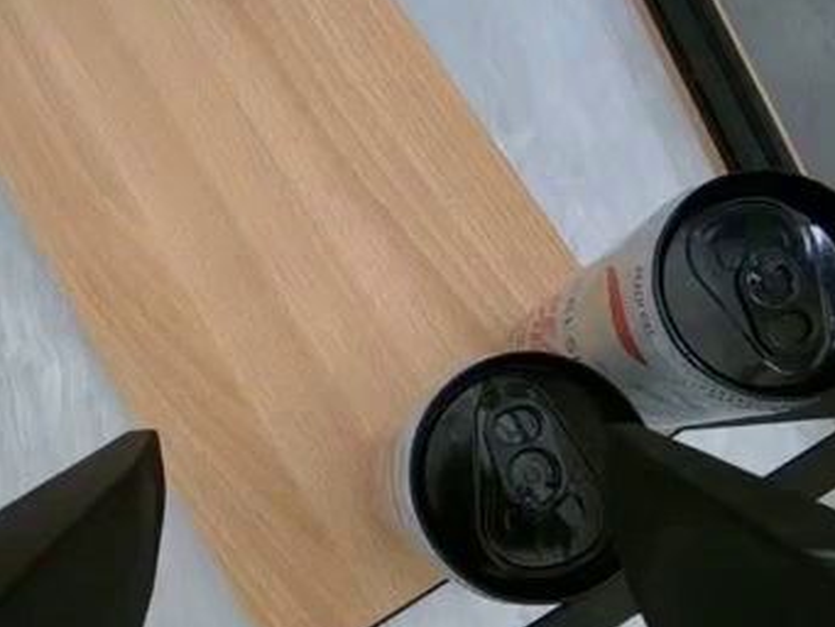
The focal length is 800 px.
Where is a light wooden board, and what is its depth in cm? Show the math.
Pixel: (238, 221)
Opposite edges: (71, 294), (450, 78)
Span in the image = √((450 - 71)² + (294 - 78)²) = 436 px
Actual span ≈ 19.1 cm
Distance from the camera = focal length · actual span / span in the image = 800 · 19.1 / 436 = 35.0 cm
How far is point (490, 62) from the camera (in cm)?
40.2
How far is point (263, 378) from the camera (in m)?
0.33
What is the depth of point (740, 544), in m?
0.08
